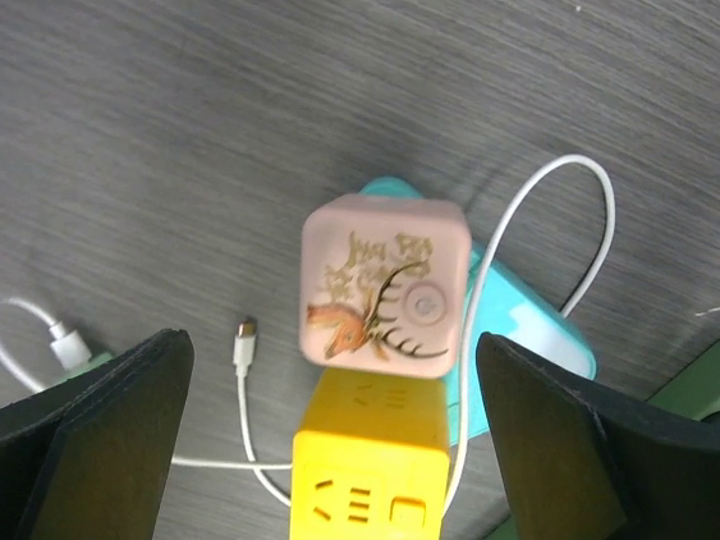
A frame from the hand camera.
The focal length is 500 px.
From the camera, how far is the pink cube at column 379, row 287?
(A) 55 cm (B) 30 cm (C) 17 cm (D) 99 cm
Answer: (C)
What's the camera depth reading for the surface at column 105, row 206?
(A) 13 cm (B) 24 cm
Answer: (B)
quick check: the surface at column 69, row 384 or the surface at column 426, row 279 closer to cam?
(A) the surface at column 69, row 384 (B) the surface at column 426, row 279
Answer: (A)
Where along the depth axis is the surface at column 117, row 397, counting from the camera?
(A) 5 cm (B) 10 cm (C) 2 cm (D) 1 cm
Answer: (B)
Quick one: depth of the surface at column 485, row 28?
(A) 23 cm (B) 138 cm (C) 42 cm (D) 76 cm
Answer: (A)
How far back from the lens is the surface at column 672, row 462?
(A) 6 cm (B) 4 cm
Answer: (A)
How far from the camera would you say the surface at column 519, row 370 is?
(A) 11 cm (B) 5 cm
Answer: (A)
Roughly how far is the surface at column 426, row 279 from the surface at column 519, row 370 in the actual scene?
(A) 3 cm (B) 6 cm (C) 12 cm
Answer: (B)
